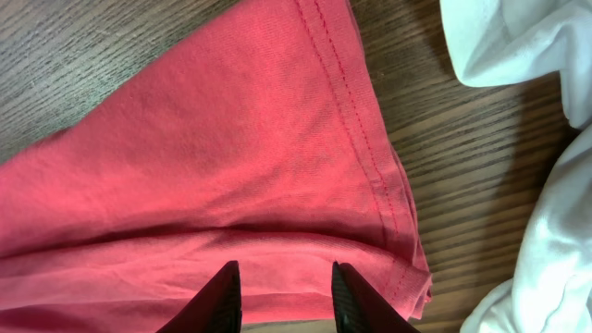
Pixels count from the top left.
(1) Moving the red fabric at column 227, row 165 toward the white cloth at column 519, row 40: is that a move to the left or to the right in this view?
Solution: right
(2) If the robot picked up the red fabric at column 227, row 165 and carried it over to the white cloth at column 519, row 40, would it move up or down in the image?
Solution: up
